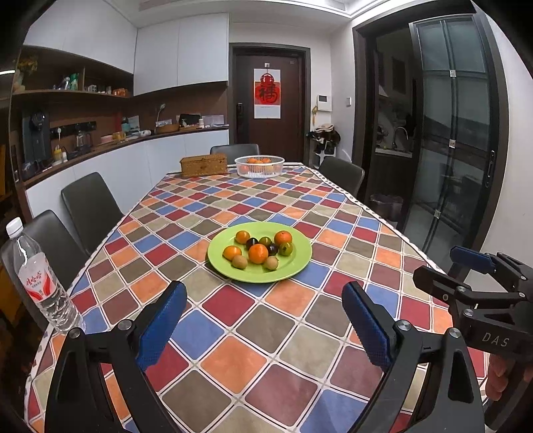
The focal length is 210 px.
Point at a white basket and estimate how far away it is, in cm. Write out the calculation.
Location: (272, 169)
Endpoints: (236, 167), (282, 166)
Apparent size = √((282 − 236)² + (167 − 166)²) = 46 px
Physical size ≈ 23.3 cm
Depth = focal length × physical size / apparent size = 210 × 23.3 / 46 = 106.4 cm
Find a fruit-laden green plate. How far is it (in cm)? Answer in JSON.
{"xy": [291, 265], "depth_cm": 39.0}
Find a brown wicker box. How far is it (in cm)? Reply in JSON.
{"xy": [199, 166], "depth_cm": 102.7}
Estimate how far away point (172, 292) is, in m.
0.100
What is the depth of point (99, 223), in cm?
85.2
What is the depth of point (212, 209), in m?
0.665
